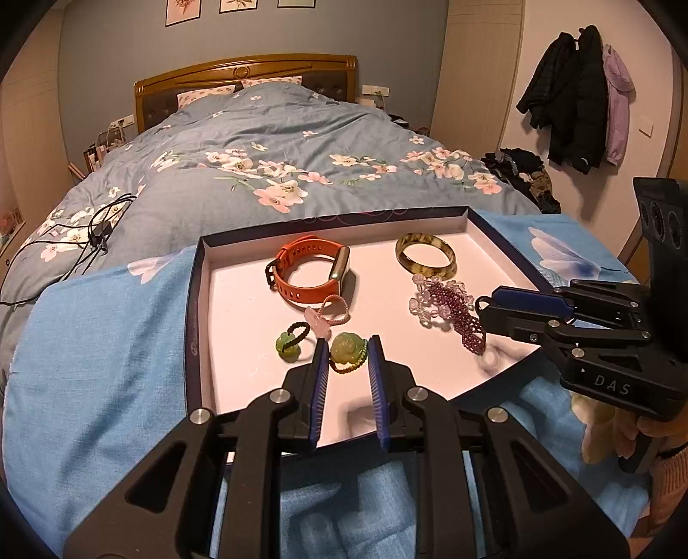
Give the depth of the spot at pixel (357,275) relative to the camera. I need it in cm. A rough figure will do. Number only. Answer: 23
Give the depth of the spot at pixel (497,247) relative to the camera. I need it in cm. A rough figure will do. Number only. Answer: 26
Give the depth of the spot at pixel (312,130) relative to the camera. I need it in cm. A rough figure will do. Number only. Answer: 100
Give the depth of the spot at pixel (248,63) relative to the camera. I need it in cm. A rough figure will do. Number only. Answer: 140
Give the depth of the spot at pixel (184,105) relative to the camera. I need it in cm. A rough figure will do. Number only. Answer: 133
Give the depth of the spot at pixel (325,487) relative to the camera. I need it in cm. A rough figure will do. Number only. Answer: 11
